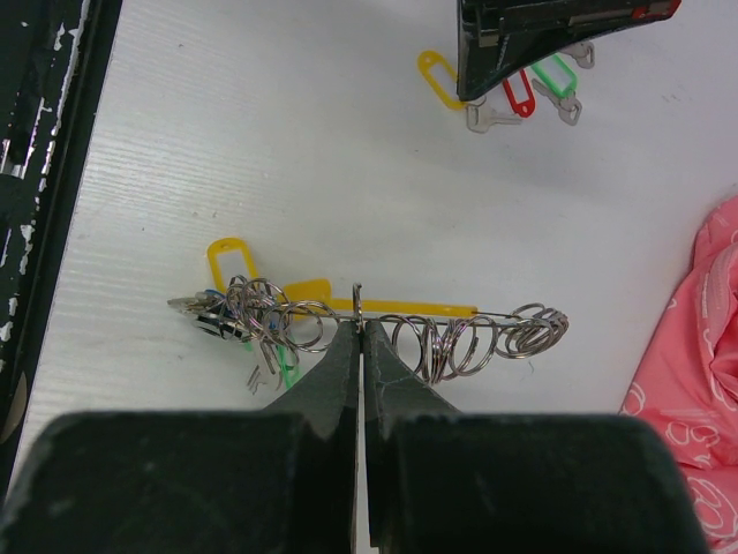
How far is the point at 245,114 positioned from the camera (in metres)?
0.268

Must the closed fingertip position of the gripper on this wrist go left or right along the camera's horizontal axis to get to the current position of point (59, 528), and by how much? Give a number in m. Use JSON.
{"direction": "left", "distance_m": 0.018}

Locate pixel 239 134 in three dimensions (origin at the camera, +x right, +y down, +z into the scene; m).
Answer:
(-0.077, -0.085, 0.266)

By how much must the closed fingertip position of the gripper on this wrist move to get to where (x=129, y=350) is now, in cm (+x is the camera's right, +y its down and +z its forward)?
(-12.4, 2.1, 8.5)

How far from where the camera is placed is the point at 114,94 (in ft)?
0.795

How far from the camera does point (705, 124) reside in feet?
1.431

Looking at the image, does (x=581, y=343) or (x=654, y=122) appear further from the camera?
(x=654, y=122)

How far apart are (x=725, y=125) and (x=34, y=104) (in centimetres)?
57.8

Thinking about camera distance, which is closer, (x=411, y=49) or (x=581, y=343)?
(x=411, y=49)

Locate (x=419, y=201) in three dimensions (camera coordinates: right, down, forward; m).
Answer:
(0.034, -0.053, 0.308)

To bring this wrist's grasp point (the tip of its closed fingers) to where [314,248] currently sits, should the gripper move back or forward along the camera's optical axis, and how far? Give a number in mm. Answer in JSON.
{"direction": "forward", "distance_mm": 128}

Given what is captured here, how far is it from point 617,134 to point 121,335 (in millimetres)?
409

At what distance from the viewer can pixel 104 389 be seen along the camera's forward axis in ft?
0.750

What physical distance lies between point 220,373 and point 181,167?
117mm

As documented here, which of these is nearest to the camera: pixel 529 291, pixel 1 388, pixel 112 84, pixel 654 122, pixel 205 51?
pixel 1 388

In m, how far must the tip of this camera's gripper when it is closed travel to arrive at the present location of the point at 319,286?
0.129

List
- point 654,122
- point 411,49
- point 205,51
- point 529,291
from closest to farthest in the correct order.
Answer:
1. point 205,51
2. point 411,49
3. point 529,291
4. point 654,122

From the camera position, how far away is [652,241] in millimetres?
393

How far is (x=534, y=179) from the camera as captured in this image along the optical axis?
34.8 cm

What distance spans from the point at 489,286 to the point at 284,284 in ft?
0.485

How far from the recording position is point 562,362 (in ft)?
1.126

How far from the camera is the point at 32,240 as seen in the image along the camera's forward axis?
0.727ft

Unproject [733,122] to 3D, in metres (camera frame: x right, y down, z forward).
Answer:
(0.372, -0.158, 0.454)

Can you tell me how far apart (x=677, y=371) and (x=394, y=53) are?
1.089ft

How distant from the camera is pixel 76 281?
0.228 meters

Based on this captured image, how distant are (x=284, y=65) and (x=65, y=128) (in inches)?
5.05

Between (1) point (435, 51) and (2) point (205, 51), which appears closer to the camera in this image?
(2) point (205, 51)
